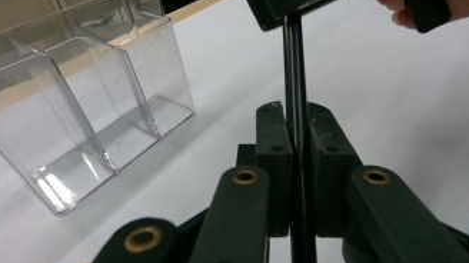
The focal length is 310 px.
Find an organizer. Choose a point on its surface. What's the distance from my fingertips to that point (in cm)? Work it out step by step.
Where the fingertips would meet: at (292, 127), depth ≈ 11.4 cm
Organizer: at (77, 96), depth ≈ 18.3 cm
Ahead = object depth - fingertip depth = 18.3 - 11.4 = 6.9 cm
Right of the fingertips ≈ -12.1 cm
Down from the fingertips ≈ -1.4 cm
Total distance = √(ahead² + right² + down²) = √(6.9² + (-12.1)² + (-1.4)²) = 14.0 cm
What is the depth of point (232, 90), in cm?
29.8
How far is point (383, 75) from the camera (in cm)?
29.8
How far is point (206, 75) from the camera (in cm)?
32.8
